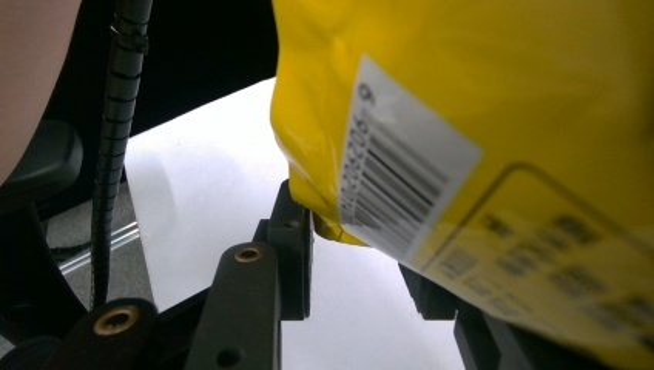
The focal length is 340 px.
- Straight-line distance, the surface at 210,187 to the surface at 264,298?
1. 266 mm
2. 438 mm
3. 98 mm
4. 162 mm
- 1
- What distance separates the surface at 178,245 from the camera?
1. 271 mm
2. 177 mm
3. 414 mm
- 1
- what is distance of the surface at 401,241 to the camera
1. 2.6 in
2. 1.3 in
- 1
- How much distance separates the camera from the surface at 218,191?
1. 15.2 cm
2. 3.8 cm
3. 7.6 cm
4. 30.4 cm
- 4
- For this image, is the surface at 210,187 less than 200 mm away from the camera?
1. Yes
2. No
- 2
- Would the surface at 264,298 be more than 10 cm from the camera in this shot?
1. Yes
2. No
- 2
